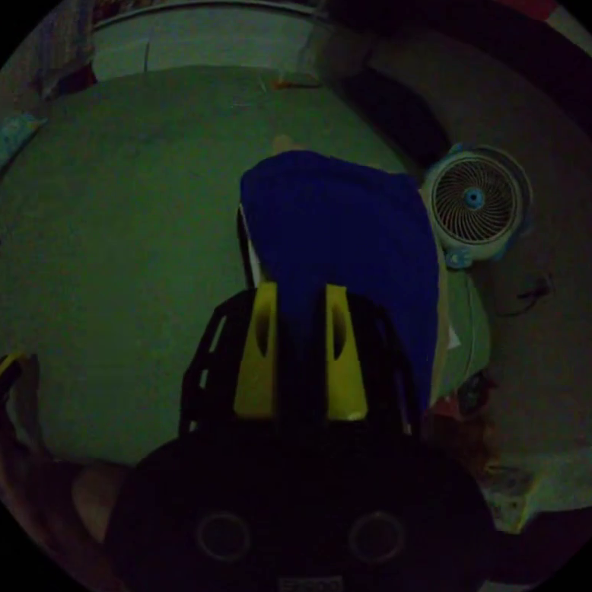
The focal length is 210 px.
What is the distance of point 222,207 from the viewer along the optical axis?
0.434 m

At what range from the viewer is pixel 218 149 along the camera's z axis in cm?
49.6

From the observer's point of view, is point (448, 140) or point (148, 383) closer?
point (148, 383)

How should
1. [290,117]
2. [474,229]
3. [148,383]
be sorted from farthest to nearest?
[290,117], [474,229], [148,383]

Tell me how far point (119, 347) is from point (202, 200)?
1.124 feet

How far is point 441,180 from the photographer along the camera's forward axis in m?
0.447

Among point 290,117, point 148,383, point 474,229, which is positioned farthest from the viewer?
point 290,117

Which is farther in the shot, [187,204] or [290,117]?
[290,117]

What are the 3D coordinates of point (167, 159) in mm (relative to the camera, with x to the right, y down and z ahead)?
(-352, -362, 449)

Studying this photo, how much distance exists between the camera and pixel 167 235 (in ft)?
1.261

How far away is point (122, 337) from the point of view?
30.6 cm

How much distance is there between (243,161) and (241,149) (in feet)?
0.196

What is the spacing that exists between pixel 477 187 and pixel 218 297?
2.165 feet

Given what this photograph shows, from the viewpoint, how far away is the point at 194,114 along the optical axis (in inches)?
21.51

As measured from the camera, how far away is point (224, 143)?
1.674 ft

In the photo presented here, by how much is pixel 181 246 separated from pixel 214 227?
0.252 feet

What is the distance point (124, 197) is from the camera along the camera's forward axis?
386 millimetres

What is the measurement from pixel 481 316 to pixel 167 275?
88.2 centimetres

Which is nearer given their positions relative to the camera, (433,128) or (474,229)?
(474,229)

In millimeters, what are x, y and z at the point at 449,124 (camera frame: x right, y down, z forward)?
(683, -778, 620)

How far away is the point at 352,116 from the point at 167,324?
43.06 inches

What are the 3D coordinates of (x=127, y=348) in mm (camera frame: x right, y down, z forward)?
(-296, 92, 303)

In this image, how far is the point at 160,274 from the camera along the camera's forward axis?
1.174 feet
